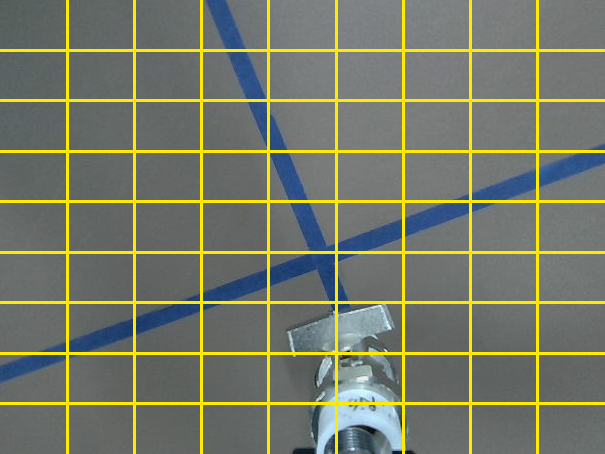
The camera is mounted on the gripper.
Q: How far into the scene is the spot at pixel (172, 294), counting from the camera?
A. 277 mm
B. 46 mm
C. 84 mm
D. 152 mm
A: A. 277 mm
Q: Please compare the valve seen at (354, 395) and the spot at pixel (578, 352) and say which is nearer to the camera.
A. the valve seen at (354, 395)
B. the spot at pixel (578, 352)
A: A. the valve seen at (354, 395)
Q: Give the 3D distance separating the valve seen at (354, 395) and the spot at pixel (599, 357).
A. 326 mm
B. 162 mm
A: B. 162 mm
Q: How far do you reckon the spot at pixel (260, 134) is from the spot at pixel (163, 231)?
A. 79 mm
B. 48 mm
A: A. 79 mm
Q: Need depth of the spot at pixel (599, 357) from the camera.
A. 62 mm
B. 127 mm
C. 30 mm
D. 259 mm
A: D. 259 mm
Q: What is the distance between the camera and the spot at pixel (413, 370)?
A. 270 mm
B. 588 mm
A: A. 270 mm
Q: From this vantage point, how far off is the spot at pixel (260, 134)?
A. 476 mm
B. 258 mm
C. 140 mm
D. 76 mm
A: B. 258 mm
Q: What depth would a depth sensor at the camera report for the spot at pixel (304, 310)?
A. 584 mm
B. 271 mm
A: B. 271 mm
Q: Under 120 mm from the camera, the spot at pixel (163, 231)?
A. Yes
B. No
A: B. No
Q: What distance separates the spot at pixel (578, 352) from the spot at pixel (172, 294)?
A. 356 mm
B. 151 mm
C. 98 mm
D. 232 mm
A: D. 232 mm
